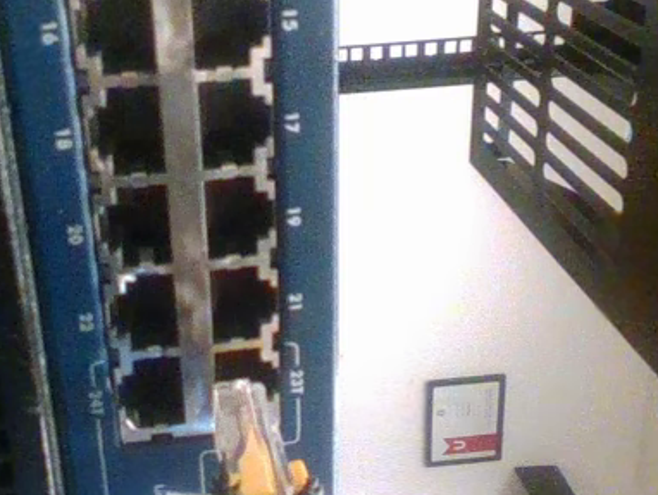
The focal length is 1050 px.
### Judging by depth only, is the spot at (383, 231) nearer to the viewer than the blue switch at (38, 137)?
No.

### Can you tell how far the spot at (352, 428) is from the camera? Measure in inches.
It's about 210.6 inches away.

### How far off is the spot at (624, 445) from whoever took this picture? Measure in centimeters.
About 578.9 centimeters.

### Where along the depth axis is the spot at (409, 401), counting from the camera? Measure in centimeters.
Somewhere near 530.7 centimeters.

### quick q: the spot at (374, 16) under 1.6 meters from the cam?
No.

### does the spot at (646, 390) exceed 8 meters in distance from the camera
No.

